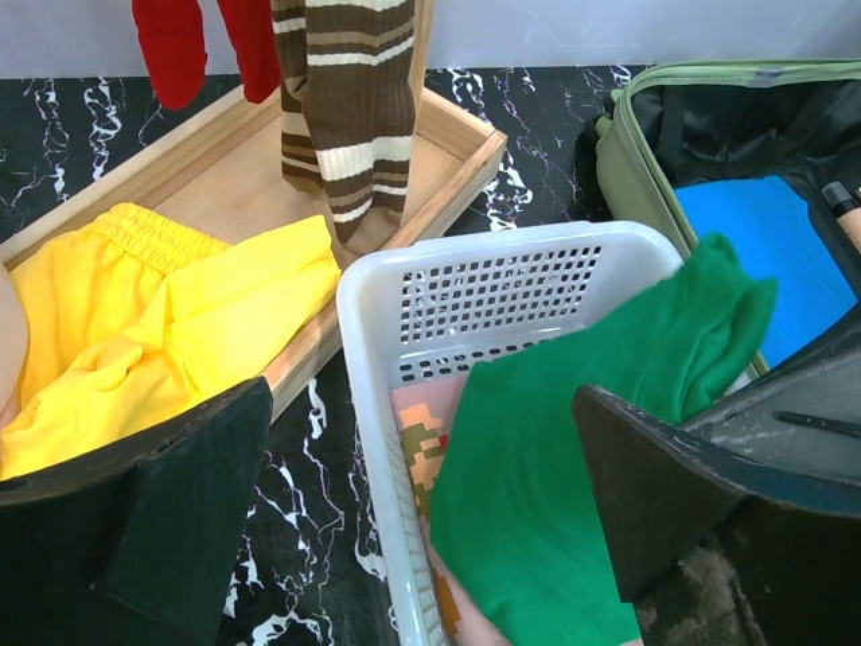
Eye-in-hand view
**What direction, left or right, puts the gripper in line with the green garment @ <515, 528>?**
Right.

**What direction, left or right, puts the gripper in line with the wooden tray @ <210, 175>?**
Left.

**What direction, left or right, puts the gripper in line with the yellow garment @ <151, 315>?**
Left.

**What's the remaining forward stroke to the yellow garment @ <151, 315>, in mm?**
Roughly 143 mm.

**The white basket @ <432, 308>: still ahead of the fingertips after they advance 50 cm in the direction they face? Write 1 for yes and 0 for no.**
0

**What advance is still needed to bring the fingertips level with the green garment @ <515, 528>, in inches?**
Roughly 1.0 in.

